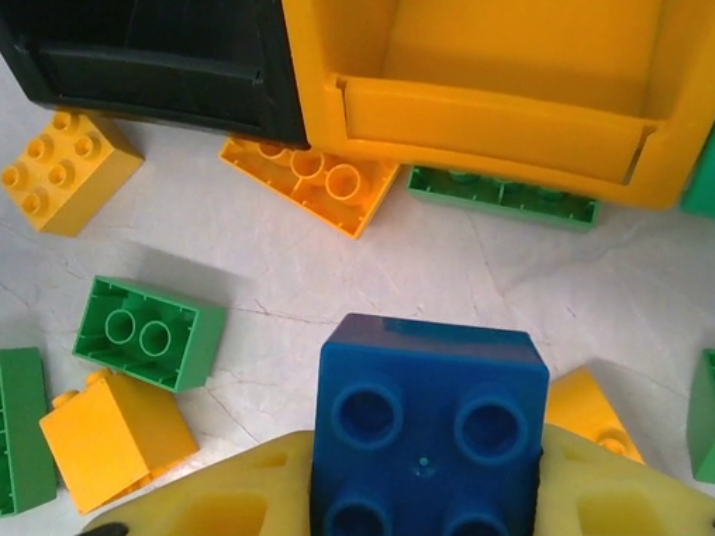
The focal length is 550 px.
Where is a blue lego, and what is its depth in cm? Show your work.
Pixel: (429, 417)
Edge pixels: (315, 434), (537, 458)
Apparent size = sqrt((537 - 315)^2 + (458 - 434)^2) = 223 px
Real size ≈ 3.1 cm
Depth = focal length * real size / apparent size = 550 * 3.1 / 223 = 7.6 cm
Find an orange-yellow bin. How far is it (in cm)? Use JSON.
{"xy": [558, 51], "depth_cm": 20.5}
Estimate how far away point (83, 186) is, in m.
0.224
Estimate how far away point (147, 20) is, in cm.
24.3
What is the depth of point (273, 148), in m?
0.208
